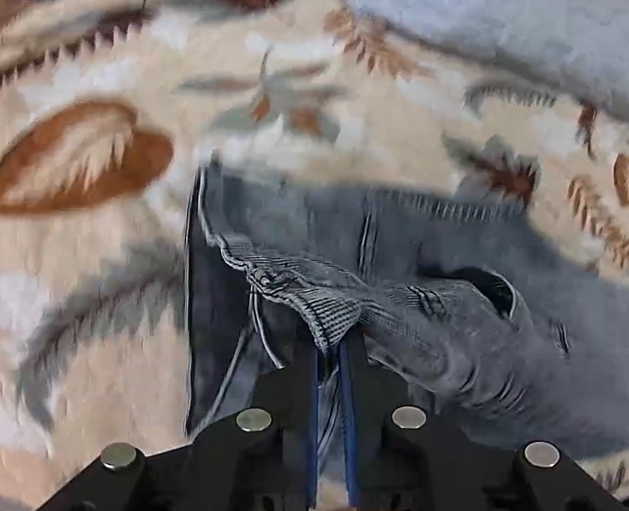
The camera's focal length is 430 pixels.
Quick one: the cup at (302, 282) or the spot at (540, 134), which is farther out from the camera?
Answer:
Not found
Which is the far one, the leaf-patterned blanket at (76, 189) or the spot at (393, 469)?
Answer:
The leaf-patterned blanket at (76, 189)
